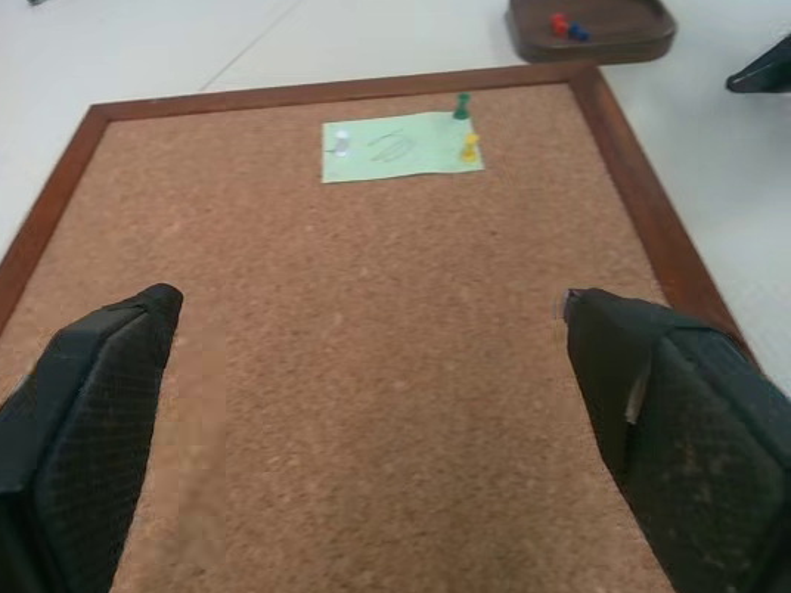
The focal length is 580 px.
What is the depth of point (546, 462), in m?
0.171
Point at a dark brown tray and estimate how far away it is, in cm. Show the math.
Pixel: (630, 27)
Endpoints: (508, 22), (673, 22)
Size in pixels = 673 - 508 = 165 px
Real size ~ 9.2 cm
Depth = focal length * real size / size in pixels = 580 * 9.2 / 165 = 32.3 cm
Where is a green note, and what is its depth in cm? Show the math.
Pixel: (413, 145)
Endpoints: (324, 152), (464, 141)
Size in pixels = sqrt((464 - 324)**2 + (152 - 141)**2) = 140 px
Real size ~ 6.8 cm
Depth = focal length * real size / size in pixels = 580 * 6.8 / 140 = 28.2 cm
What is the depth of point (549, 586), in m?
0.149
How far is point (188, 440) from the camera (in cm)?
19.2
